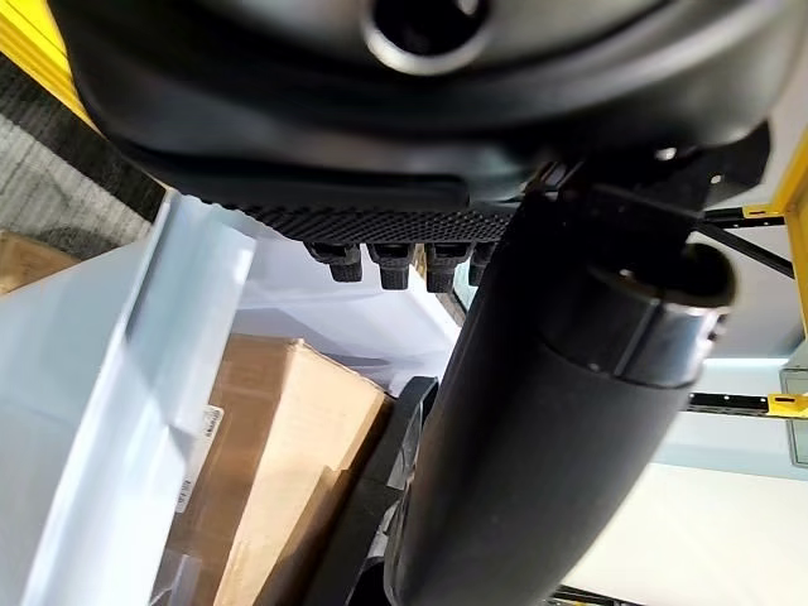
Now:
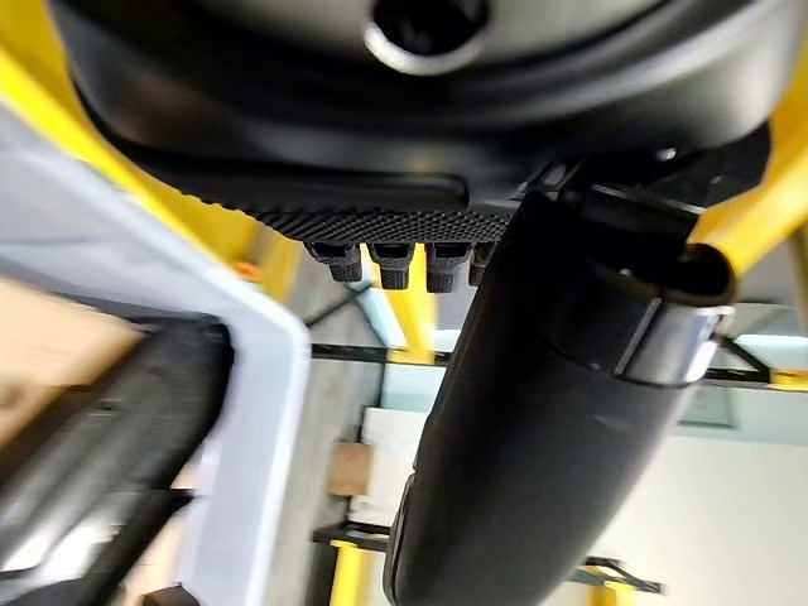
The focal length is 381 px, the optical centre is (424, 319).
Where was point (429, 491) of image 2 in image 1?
on the gripper
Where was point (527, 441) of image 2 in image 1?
on the gripper
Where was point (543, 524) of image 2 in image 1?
on the gripper
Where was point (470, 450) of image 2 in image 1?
on the gripper
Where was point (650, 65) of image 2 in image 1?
on the gripper
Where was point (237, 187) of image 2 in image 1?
on the gripper
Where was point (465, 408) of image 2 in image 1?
on the gripper
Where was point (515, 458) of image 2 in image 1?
on the gripper
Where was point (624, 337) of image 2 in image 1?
on the gripper
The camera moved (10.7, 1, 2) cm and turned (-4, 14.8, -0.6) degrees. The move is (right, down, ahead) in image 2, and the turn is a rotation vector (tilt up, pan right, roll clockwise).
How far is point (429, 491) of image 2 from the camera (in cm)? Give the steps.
Match in image 1: it moves with the camera, so can't triangulate
Depth ≈ 8.0 cm
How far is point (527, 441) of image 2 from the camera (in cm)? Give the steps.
Match in image 1: it moves with the camera, so can't triangulate
Depth ≈ 6.4 cm
